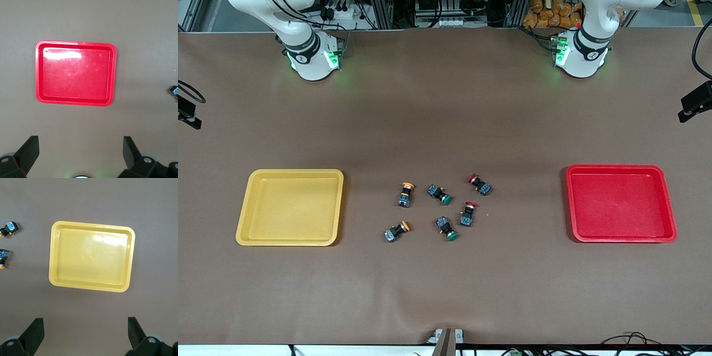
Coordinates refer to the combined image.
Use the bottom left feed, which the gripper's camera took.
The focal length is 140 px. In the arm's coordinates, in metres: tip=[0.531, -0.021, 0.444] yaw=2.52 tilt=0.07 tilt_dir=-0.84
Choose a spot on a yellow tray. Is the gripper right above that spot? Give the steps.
Yellow tray: pixel (91, 259)
Going straight down, the gripper lands at: (98, 270)
Offset right in the image: about -0.031 m
Offset up in the image: about 0.049 m
Image right, in the arm's axes = (cos(yaw), sin(yaw)) = (cos(2.52), sin(2.52)) = (-0.813, 0.582)
Image up, in the arm's axes = (-sin(yaw), cos(yaw)) = (-0.582, -0.813)
Move = offset right * image right + offset up * image up = -0.031 * (-0.813, 0.582) + 0.049 * (-0.582, -0.813) = (-0.003, -0.058) m
Goal = tip + move = (0.531, -0.021) + (-0.003, -0.058) = (0.528, -0.079) m
Length of the move = sqrt((-0.003)^2 + (-0.058)^2) = 0.058 m
Lined up (within 0.02 m)? 0.058 >= 0.02, so no
